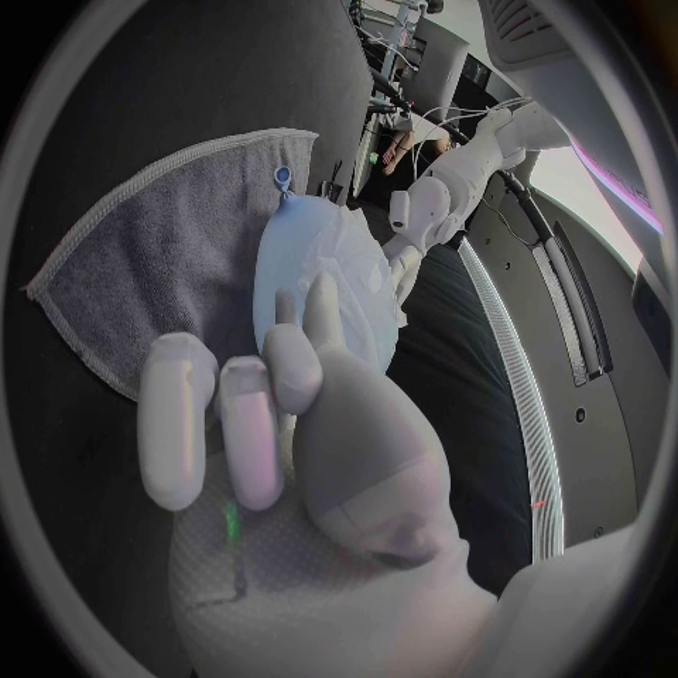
i need the depth for the spot at pixel x=181, y=184
7.8 cm

Which is at less depth: the spot at pixel x=479, y=175 or the spot at pixel x=270, y=185?
the spot at pixel x=270, y=185

In this photo, does the spot at pixel x=454, y=163 lie less than 50 cm from the point the shot was taken from? (Y/N)
Y

Compute the depth of the spot at pixel x=173, y=245 in camera coordinates.
8.4 cm

I'd like the distance from the camera to the spot at pixel x=406, y=260.
30.6 cm

Not the pixel distance, the real one: how far is the spot at pixel x=479, y=175 from the spot at pixel x=270, y=185?
40.2 cm

Give an estimate of the distance between the spot at pixel x=181, y=184 and the spot at pixel x=439, y=219.
36.3 cm

Range to the spot at pixel x=439, y=219?
28.5 cm

